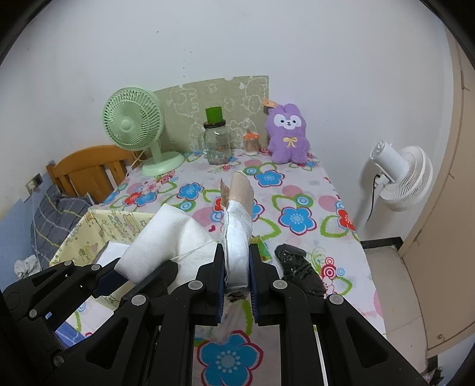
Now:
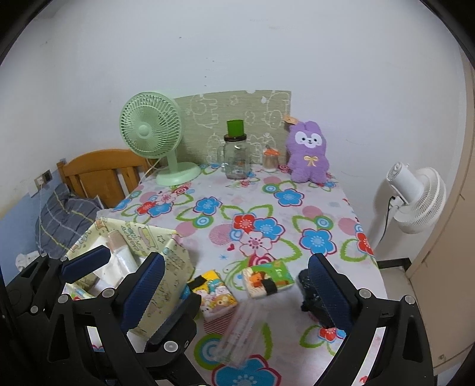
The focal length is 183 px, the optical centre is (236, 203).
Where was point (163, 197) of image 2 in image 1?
[149, 186]
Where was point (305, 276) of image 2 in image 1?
[281, 251]
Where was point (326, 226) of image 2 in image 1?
[306, 204]
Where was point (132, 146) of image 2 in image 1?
[116, 140]
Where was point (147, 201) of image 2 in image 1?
[134, 192]
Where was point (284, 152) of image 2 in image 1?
[265, 135]
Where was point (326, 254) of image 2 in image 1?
[305, 231]
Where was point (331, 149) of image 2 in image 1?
[310, 130]
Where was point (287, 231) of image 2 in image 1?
[266, 210]
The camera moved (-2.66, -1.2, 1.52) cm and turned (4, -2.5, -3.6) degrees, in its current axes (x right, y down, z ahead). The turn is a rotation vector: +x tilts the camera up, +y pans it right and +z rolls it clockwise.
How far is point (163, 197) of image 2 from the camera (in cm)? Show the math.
Match in image 1: (149, 186)
Lens distortion: too large to triangulate
Estimated depth ≈ 53.6 cm
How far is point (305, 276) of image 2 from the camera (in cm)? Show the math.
Match in image 1: (281, 251)
Lens distortion: too large to triangulate
Estimated depth ≈ 23.6 cm
